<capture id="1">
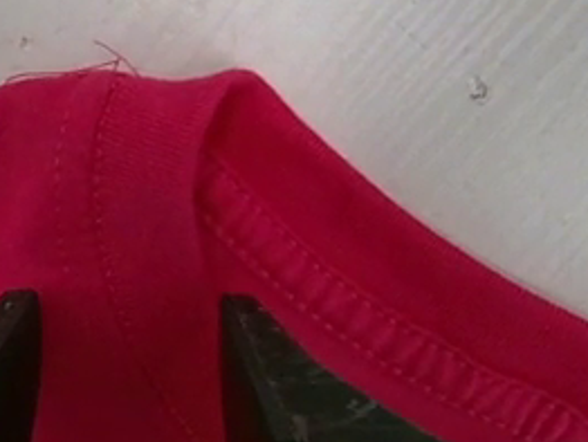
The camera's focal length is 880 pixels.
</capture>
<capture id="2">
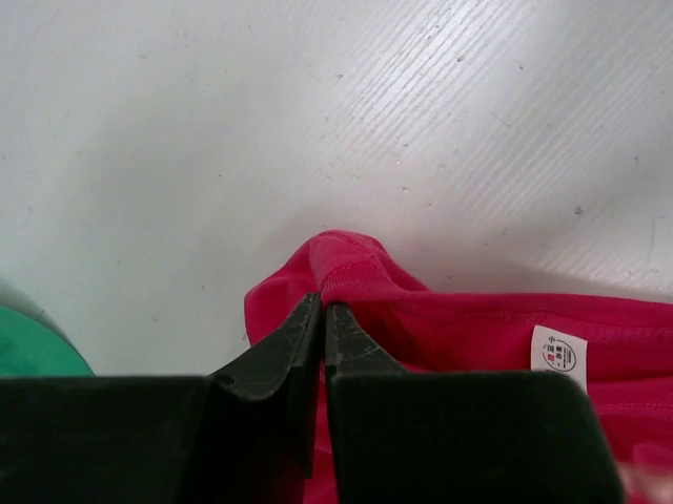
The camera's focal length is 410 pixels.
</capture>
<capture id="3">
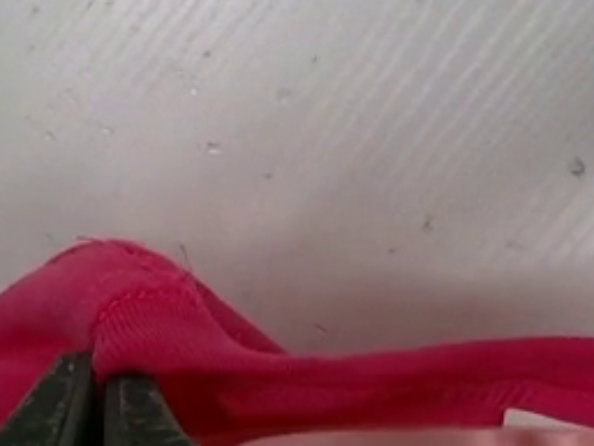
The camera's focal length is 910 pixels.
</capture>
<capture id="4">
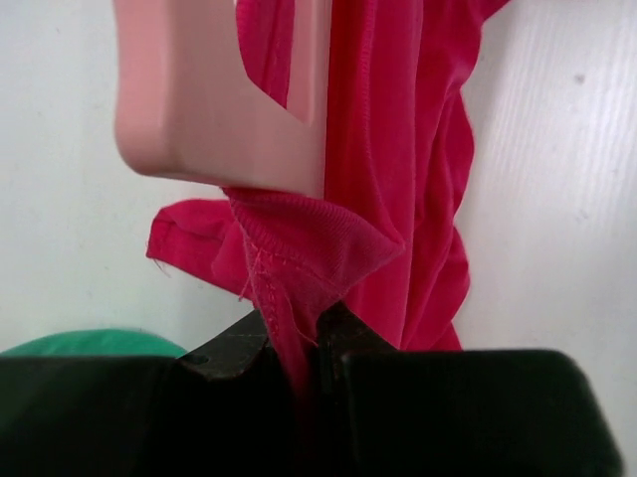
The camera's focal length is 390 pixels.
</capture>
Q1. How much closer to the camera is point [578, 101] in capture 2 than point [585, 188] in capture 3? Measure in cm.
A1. 3.4 cm

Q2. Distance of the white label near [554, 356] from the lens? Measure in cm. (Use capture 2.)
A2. about 19.3 cm

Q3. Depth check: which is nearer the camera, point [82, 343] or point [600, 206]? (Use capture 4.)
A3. point [600, 206]

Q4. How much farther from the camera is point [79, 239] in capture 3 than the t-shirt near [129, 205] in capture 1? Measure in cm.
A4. 6.7 cm

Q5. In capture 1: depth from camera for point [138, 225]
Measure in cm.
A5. about 15.0 cm

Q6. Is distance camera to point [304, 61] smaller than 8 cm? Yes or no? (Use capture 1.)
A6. no

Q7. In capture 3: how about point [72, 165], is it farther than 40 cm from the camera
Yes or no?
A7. no

